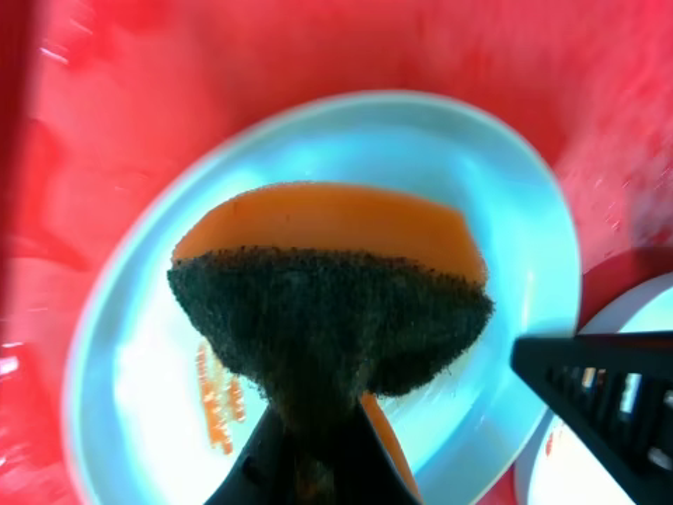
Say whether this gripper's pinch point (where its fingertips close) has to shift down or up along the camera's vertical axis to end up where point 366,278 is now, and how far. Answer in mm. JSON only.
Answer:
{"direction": "up", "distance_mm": 30}

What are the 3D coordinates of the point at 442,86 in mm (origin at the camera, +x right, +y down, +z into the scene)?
(35, -56, 155)

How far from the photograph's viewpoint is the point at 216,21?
121 millimetres

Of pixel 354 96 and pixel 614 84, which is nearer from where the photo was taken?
pixel 354 96

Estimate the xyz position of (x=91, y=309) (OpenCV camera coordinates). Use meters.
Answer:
(-0.072, 0.017, 0.130)

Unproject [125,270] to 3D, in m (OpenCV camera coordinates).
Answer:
(-0.062, 0.005, 0.131)

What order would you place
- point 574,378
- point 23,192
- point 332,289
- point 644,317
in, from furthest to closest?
point 644,317 > point 574,378 > point 23,192 > point 332,289

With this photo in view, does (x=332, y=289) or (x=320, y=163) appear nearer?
(x=332, y=289)

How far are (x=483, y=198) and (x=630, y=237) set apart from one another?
0.095m

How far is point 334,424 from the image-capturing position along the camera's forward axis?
0.074 m

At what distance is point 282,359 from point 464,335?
3.2 cm

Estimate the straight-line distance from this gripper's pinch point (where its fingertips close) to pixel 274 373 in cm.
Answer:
2.5

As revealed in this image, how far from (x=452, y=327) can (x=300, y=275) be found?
0.094ft

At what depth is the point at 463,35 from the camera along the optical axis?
0.499ft

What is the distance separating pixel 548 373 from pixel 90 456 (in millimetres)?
175

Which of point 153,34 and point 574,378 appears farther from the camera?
point 574,378

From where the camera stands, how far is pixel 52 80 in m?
0.110

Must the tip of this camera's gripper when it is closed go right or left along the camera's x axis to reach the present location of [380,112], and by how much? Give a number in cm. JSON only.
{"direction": "right", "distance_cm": 1.9}

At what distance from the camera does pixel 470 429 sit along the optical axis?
0.217 metres

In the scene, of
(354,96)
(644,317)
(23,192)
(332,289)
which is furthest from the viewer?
(644,317)

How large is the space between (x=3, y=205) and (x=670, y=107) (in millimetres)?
254

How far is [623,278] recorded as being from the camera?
0.227 metres

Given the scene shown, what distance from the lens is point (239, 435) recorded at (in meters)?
0.165

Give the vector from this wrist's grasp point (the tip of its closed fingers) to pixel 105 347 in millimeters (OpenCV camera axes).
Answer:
(-65, -5, 40)

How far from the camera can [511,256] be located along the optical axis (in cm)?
19.0

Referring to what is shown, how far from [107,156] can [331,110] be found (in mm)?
66

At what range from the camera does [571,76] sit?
17.5cm
